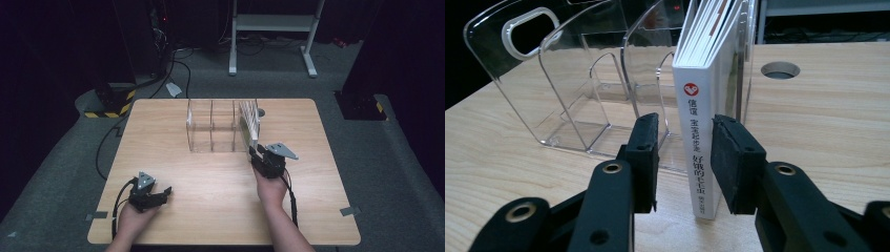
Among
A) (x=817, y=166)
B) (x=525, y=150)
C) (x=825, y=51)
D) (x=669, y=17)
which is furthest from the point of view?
(x=825, y=51)

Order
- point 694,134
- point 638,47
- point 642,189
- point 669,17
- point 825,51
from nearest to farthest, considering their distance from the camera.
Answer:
1. point 642,189
2. point 694,134
3. point 638,47
4. point 669,17
5. point 825,51

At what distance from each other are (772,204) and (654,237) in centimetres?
13.4

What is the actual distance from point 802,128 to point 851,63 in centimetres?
15.2

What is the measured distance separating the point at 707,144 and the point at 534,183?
0.212 meters

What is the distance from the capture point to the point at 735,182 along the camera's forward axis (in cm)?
7.8

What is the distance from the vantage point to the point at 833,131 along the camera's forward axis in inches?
8.80

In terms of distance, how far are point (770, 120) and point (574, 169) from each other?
0.221 metres

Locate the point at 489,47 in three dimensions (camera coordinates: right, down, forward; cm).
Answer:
(-17.1, -7.5, 21.8)

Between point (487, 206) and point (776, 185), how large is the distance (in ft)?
0.916

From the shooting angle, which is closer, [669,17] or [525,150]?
[669,17]

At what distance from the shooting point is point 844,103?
0.817 ft

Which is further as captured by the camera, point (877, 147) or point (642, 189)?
point (877, 147)

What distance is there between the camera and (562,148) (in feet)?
0.907

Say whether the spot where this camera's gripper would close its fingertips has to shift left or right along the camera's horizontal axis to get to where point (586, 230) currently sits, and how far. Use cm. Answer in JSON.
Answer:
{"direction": "left", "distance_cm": 2.7}

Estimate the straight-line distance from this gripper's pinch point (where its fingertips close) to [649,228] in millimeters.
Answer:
107

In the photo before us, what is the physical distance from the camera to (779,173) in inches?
2.75

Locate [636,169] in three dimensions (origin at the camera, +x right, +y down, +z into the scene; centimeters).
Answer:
(-1.0, 1.5, 7.6)

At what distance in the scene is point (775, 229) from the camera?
0.222ft

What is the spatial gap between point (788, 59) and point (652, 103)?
0.246m

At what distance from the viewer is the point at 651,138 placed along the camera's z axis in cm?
8.3

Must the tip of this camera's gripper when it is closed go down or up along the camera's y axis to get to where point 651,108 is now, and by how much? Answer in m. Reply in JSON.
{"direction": "up", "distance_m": 0.022}

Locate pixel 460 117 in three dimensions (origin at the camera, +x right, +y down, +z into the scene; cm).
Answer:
(-35.1, -1.5, 38.6)

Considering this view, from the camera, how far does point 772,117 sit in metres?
0.253

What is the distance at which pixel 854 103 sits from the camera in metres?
0.246

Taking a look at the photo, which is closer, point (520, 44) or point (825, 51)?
point (520, 44)

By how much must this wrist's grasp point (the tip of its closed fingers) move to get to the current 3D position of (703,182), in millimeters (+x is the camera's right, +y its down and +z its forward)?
(15, 30, 34)
